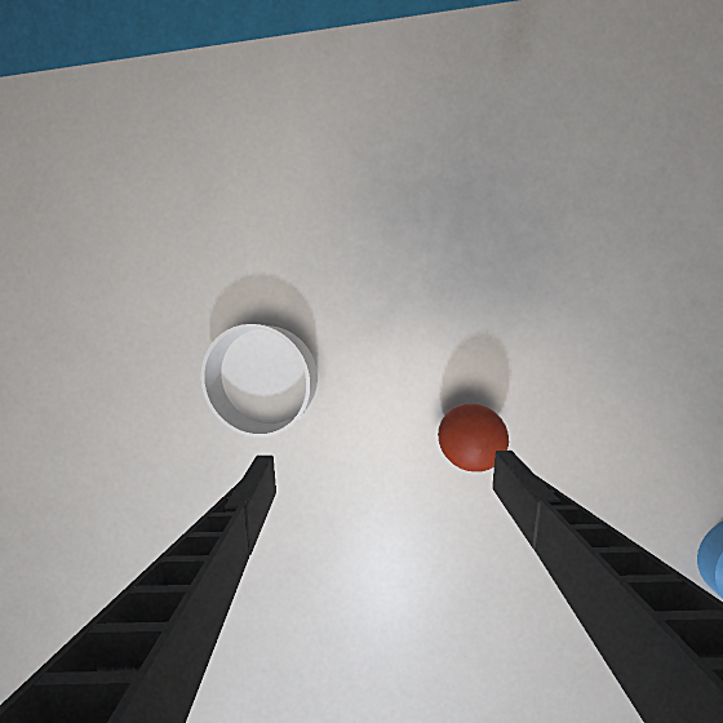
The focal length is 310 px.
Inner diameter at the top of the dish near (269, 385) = 0.098 m
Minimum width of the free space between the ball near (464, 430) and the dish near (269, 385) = 0.117 m
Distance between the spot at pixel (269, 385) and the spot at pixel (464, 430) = 0.185 m
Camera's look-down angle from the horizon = 78 deg
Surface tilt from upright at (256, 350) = 90 deg
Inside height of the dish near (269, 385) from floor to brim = 0.024 m
